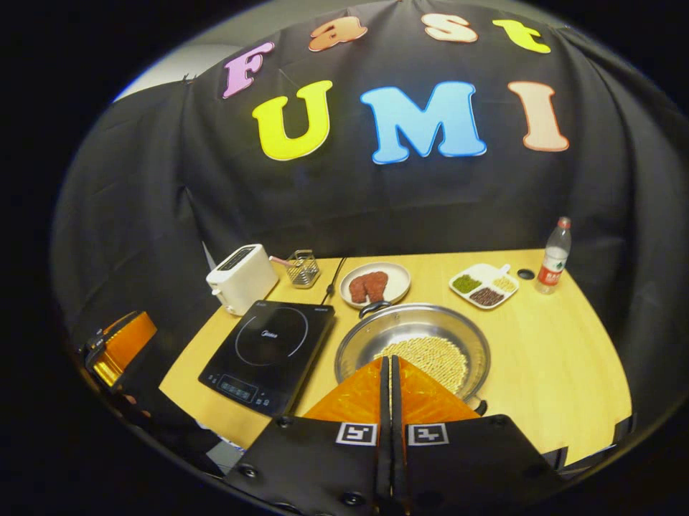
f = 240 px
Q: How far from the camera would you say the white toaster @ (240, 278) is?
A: 66.0 centimetres
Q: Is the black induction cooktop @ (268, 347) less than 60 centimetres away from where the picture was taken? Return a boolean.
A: True
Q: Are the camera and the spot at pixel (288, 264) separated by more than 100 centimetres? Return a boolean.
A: False
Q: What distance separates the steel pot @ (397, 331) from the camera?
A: 46.0 centimetres
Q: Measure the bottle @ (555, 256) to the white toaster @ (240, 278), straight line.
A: 85.6 centimetres
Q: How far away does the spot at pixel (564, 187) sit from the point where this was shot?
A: 47.1 centimetres
